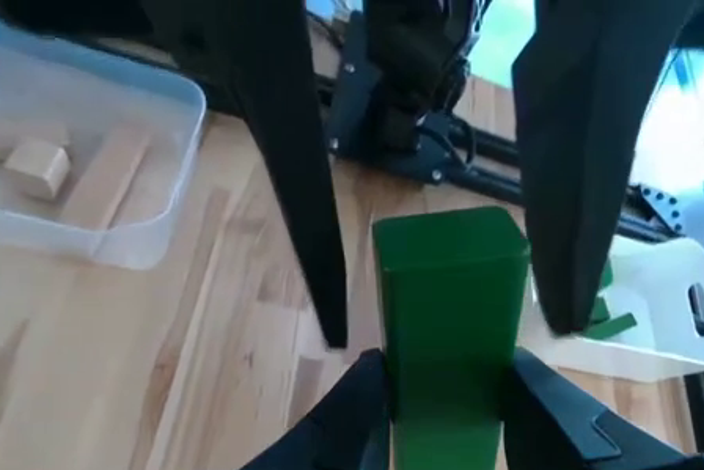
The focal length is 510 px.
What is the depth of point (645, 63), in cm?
9.3
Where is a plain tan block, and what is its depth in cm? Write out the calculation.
Pixel: (96, 195)
Edge pixels: (88, 168), (126, 188)
Size in the image = sqrt((126 - 88)**2 + (188 - 168)**2) = 43 px
True size ~ 3.2 cm
Distance = focal length * true size / size in the image = 510 * 3.2 / 43 = 38.0 cm
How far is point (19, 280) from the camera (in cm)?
36.4
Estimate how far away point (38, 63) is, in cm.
43.8
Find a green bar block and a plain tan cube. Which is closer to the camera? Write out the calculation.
Green bar block: pixel (450, 253), depth ~ 8.1 cm
Plain tan cube: pixel (38, 164), depth ~ 37.2 cm
Depths: 8.1 < 37.2
Closer to the camera: green bar block
